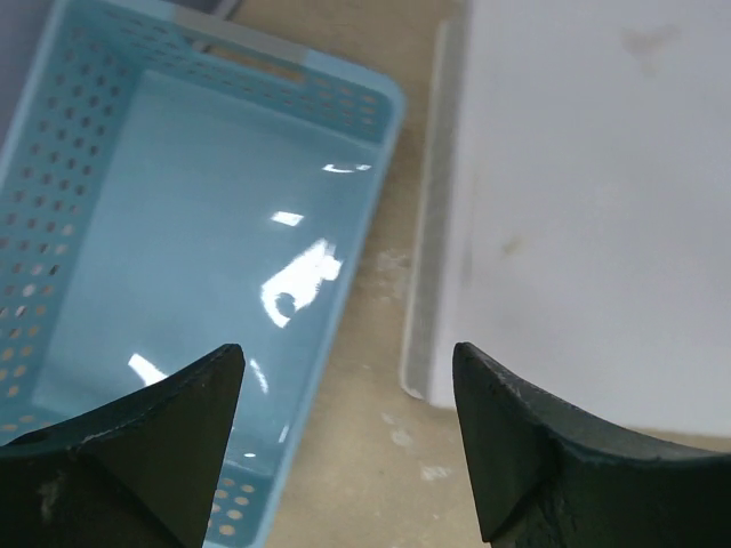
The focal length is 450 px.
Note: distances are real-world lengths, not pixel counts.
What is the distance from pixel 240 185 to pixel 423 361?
18.8 centimetres

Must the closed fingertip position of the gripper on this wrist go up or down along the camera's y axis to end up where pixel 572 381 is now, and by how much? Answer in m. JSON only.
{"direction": "down", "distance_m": 0.035}

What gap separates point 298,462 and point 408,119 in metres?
0.275

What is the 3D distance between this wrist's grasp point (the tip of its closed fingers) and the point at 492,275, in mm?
134

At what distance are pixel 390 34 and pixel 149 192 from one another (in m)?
0.220

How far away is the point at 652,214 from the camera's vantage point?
0.257m

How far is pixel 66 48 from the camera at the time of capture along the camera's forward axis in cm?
26.4

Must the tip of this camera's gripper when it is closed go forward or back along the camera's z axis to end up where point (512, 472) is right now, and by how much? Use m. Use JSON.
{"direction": "back", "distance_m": 0.059}

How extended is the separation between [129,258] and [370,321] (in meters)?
0.188

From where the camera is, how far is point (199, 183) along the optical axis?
33.4cm

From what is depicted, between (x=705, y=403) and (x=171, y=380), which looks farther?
(x=705, y=403)

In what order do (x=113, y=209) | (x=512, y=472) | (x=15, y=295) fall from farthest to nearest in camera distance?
(x=113, y=209), (x=15, y=295), (x=512, y=472)

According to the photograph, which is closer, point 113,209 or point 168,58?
point 168,58

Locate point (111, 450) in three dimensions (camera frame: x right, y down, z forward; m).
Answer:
(-0.042, 0.028, 0.071)

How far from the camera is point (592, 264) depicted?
25.6cm

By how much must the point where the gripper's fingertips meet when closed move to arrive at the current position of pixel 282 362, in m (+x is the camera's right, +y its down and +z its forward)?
(-0.058, 0.039, 0.185)

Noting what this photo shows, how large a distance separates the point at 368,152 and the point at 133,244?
0.191 m

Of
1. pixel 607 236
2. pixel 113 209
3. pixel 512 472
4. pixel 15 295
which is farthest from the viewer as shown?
pixel 113 209

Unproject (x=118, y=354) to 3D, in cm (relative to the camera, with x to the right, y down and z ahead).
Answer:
(-19.1, 5.8, 33.2)

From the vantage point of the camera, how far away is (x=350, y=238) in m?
0.334

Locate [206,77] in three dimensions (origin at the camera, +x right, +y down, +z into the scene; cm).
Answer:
(-11.8, -14.4, 31.6)

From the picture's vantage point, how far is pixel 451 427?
33.8 cm

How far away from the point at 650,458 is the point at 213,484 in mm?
107

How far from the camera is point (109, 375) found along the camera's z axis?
0.332 meters

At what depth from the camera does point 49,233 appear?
299mm

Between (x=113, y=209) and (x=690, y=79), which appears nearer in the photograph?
(x=690, y=79)

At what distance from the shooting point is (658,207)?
10.13 inches
